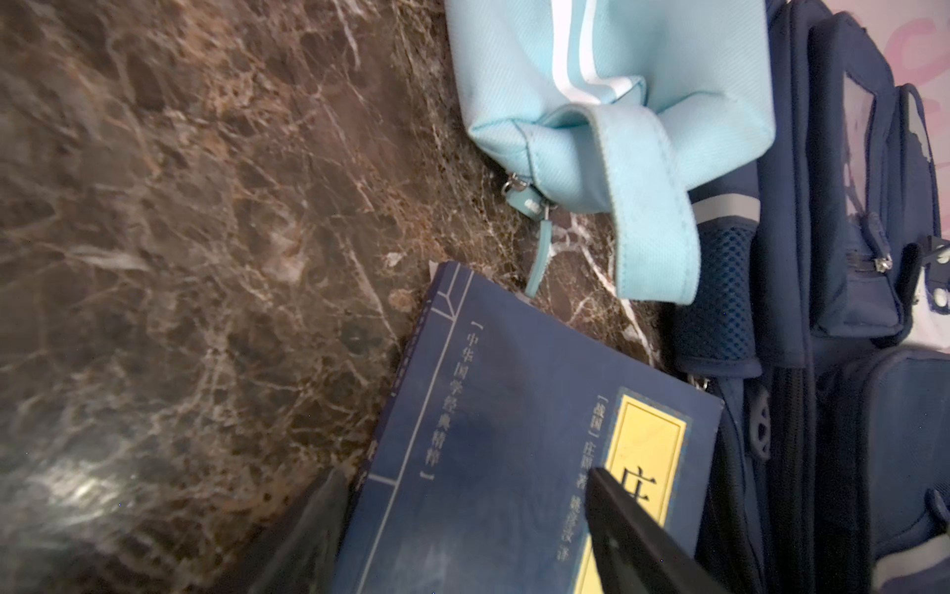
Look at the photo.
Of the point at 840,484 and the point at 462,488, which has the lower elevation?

point at 462,488

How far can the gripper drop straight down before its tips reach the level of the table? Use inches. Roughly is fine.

1

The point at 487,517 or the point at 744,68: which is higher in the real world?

point at 744,68

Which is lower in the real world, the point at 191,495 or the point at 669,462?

point at 191,495

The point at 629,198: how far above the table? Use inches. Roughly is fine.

2

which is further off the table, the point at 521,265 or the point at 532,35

point at 532,35

